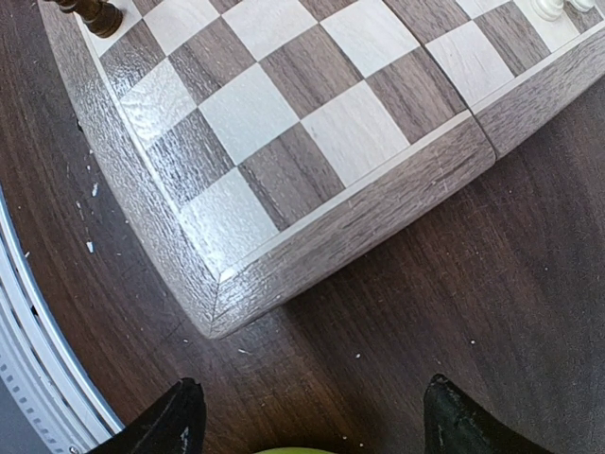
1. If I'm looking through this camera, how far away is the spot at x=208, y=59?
Roughly 11.6 centimeters.
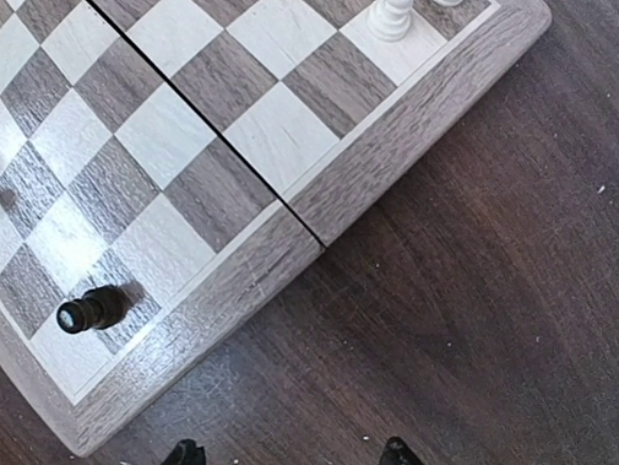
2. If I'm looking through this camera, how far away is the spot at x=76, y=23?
Roughly 14.1 centimeters.
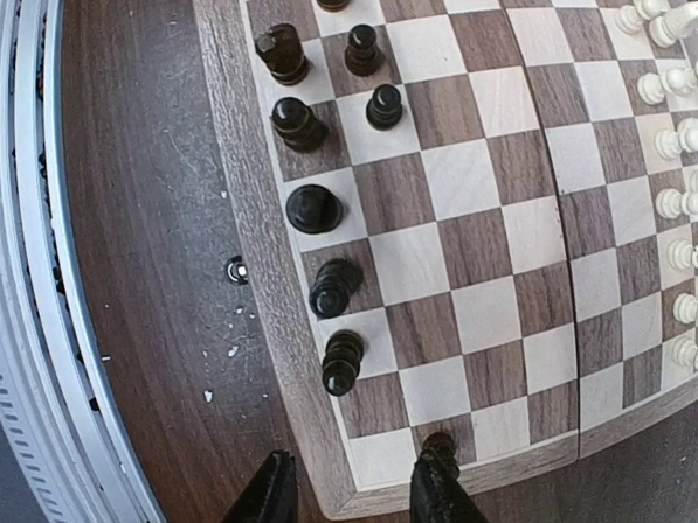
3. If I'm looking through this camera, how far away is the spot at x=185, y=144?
Roughly 18.8 centimeters.
